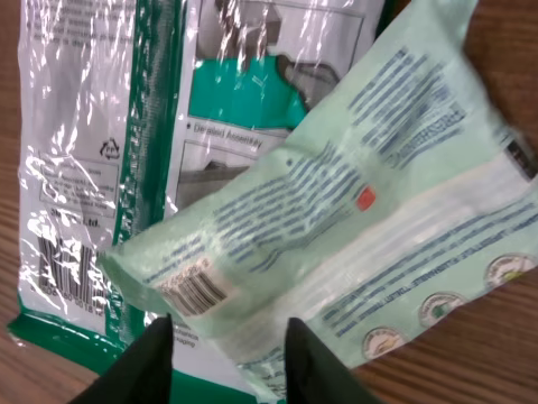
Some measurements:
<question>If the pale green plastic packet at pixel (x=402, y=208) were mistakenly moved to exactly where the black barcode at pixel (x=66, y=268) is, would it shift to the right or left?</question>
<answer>Left</answer>
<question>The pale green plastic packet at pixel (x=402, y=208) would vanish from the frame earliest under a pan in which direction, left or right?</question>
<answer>Left</answer>
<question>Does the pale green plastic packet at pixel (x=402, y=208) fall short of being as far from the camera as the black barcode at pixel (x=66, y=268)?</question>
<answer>Yes</answer>
